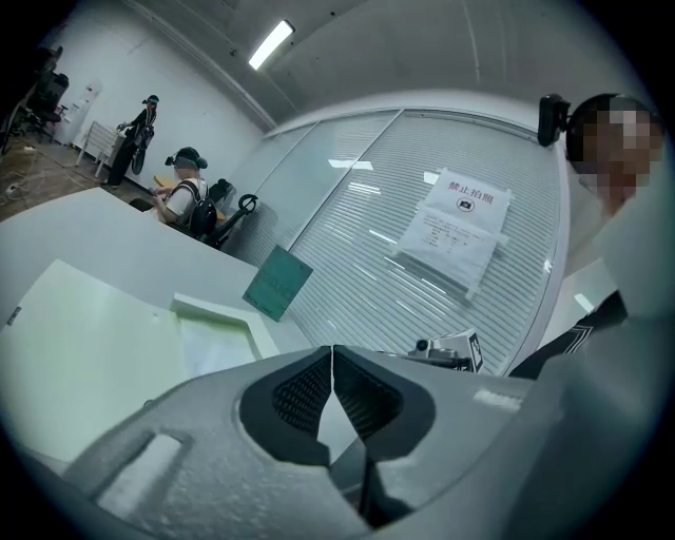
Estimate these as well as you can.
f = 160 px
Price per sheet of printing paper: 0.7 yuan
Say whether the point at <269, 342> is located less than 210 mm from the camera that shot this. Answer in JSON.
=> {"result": false}
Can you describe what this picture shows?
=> A fisheye view past a gripper shows a white table, a glass partition with paper notices taped to it, and a few people wearing headgear in a room.
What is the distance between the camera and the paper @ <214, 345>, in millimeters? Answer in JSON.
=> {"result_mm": 289}
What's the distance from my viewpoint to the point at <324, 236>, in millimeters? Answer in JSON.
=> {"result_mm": 831}
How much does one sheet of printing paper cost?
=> 0.7 yuan
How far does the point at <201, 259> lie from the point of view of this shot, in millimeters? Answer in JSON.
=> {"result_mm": 583}
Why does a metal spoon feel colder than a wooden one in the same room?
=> Metal conducts heat away from your hand faster than wood does.
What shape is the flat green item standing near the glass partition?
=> Rectangular
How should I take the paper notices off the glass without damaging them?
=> Peel the tape back slowly from the corners so the paper doesn't tear.
